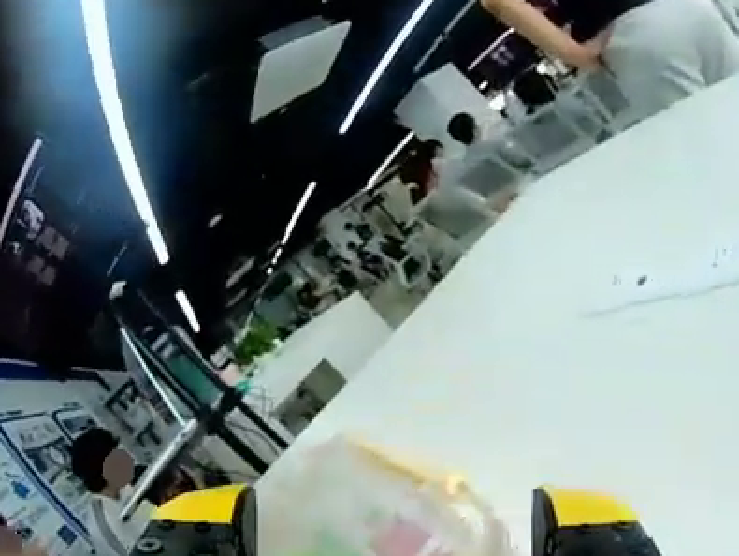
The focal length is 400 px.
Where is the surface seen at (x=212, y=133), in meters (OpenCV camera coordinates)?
(-1.557, -1.449, 3.520)

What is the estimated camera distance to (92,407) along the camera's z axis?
333.1 cm

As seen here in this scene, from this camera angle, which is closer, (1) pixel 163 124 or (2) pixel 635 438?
(2) pixel 635 438

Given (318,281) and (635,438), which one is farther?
(318,281)

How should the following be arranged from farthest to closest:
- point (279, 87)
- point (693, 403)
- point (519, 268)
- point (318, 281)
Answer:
point (318, 281) → point (279, 87) → point (519, 268) → point (693, 403)

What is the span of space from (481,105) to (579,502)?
5267 millimetres

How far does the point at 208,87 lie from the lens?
9.599 feet

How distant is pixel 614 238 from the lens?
0.347m

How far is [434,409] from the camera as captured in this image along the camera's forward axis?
0.352m

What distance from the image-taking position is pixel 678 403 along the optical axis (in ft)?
0.480

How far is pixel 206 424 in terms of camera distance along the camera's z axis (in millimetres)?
903

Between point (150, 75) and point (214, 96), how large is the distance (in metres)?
0.815

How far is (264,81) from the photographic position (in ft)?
10.186

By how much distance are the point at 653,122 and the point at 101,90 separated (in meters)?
2.433

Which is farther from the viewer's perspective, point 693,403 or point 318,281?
point 318,281

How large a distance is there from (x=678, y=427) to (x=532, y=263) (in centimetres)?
35.7

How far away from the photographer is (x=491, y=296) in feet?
1.621

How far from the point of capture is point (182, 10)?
1999 mm

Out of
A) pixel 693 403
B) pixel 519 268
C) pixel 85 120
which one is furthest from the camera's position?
pixel 85 120

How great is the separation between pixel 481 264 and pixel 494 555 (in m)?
0.540

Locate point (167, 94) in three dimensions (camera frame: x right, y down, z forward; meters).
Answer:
(-1.623, -1.500, 2.630)

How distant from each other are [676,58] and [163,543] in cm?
114.8

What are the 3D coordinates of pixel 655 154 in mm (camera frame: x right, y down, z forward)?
(397, -186, 430)
